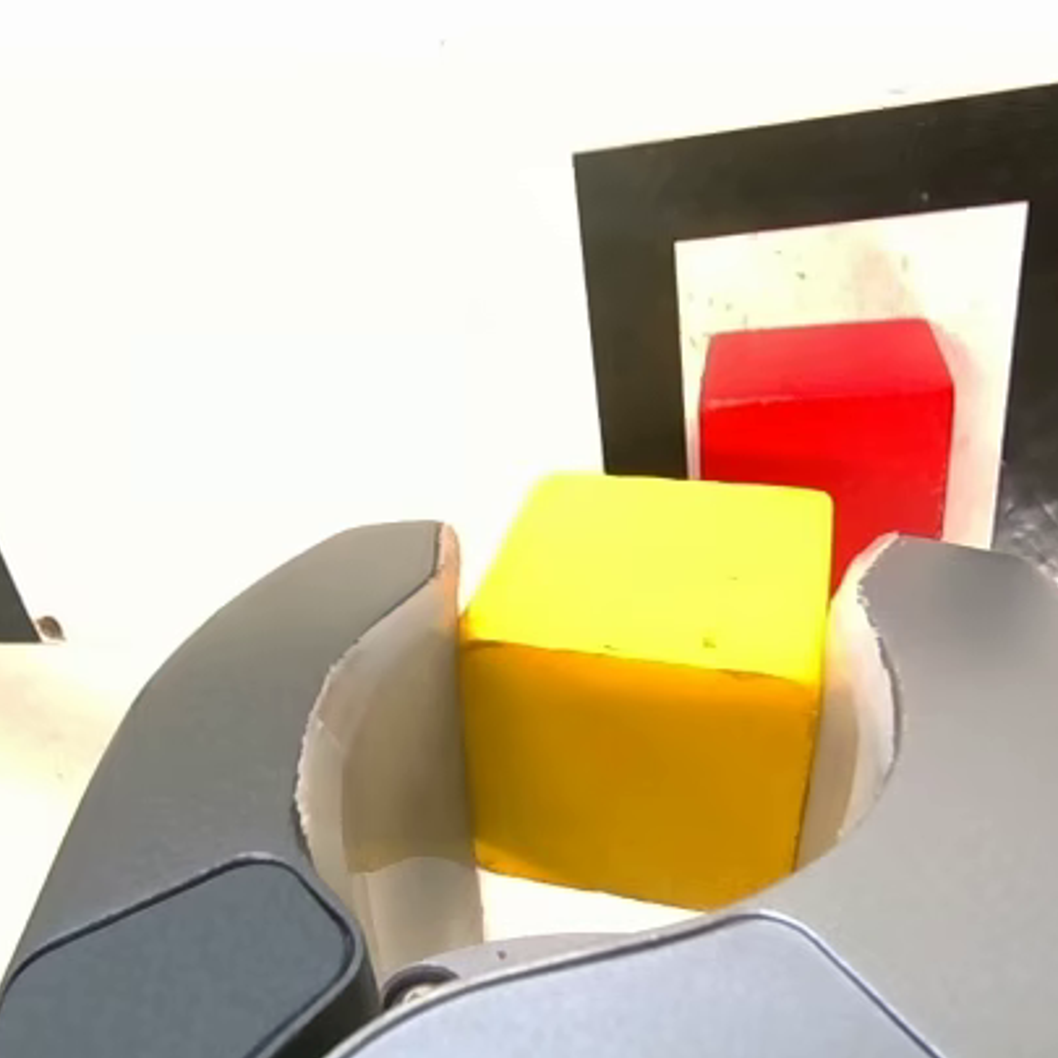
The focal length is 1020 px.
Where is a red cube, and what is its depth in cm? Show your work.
Position in the image: (839, 411)
Endpoints: (701, 453), (949, 453)
Size in the image = 949 − 701 = 248 px
Physical size ≈ 4.0 cm
Distance = focal length × physical size / size in the image = 1020 × 4.0 / 248 = 16.5 cm
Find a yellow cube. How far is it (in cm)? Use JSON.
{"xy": [583, 758], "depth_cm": 11.5}
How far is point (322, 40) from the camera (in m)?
0.193
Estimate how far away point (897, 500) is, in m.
0.171
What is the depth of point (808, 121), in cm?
18.0
